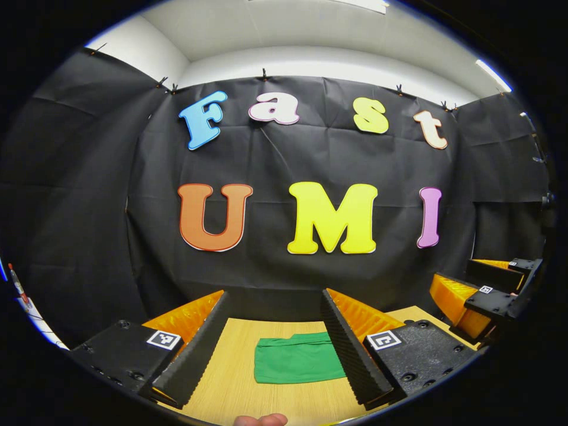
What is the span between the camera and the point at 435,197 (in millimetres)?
633

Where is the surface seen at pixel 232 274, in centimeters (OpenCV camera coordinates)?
(-19.2, 26.1, 65.8)

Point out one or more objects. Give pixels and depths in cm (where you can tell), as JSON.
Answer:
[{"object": "green shirt", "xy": [297, 358], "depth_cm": 39.9}, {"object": "black cloth wall", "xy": [281, 248], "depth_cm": 66.8}, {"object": "wooden table", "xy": [234, 378]}]

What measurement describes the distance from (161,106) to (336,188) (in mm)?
1027

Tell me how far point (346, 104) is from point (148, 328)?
3.294 ft

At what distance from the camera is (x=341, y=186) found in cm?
68.6

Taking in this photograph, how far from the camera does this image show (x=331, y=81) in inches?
28.95

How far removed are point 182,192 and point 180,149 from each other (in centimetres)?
23.8

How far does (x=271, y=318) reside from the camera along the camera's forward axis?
0.648 m

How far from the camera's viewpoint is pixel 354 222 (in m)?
0.668

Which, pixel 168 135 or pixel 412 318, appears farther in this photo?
pixel 168 135

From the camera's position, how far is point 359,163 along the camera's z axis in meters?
0.694

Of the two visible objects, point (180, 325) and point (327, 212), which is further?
point (327, 212)

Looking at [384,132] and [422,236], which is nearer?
[422,236]

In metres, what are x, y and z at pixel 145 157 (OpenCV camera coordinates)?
(-0.597, -0.276, 0.622)

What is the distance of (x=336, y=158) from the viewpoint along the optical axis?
0.701 metres

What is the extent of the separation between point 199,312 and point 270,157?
68.8cm

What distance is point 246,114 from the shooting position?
28.74 inches
